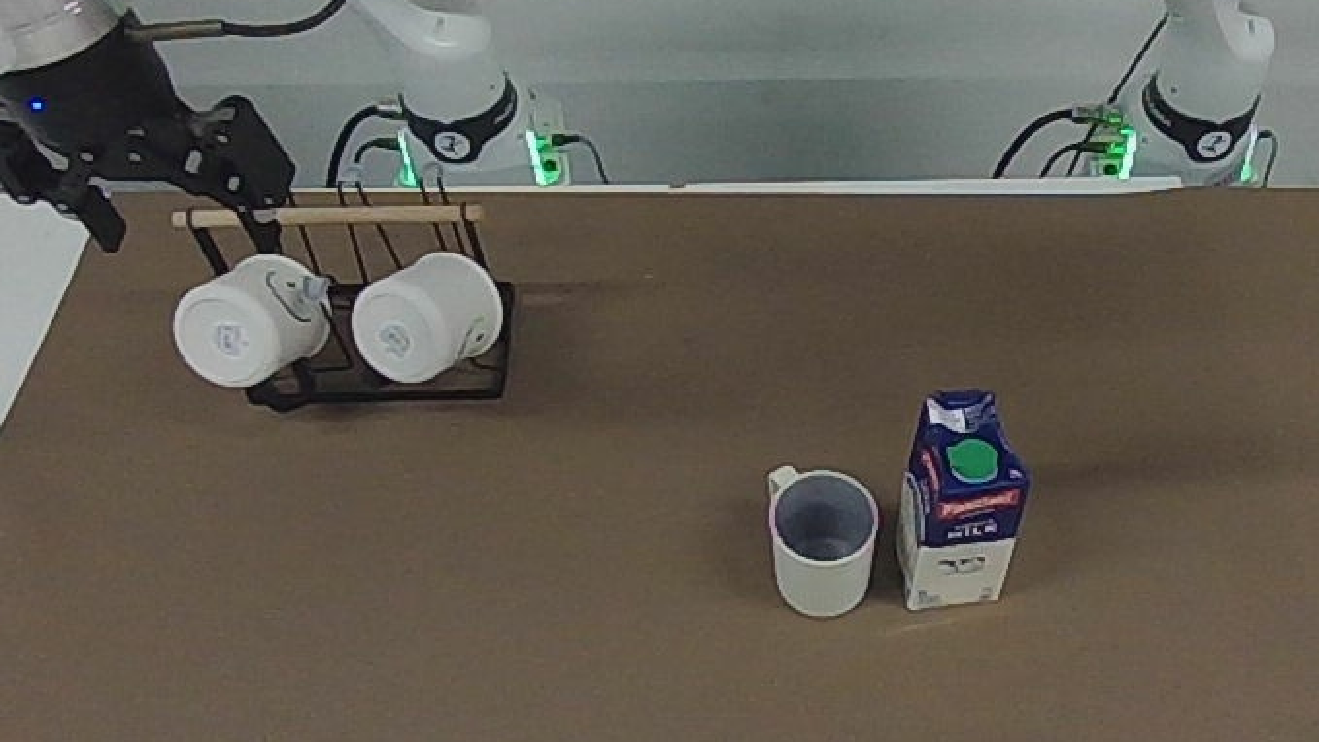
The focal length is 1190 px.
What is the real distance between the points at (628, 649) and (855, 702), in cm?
18.5
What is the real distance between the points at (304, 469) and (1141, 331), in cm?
77.4
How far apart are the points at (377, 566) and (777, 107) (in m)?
1.182
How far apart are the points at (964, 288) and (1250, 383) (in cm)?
28.3
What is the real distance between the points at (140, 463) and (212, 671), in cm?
22.9
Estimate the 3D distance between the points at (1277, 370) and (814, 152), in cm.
109.0
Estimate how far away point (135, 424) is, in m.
1.057
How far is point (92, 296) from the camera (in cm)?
114.2
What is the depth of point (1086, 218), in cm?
123.9
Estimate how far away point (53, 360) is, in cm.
109.8
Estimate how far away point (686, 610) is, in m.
0.964
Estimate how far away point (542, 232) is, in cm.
120.7
